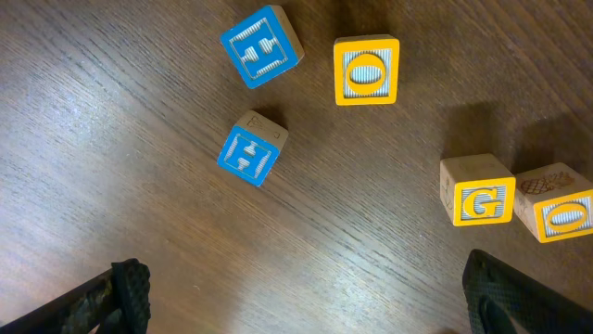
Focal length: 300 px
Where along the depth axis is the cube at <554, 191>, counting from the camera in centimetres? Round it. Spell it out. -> Sixteen centimetres
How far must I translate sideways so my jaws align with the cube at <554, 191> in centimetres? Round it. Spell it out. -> Fourteen centimetres to the right
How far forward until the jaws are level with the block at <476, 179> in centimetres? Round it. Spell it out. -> Seven centimetres
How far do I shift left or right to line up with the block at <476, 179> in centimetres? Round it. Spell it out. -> Ten centimetres to the right
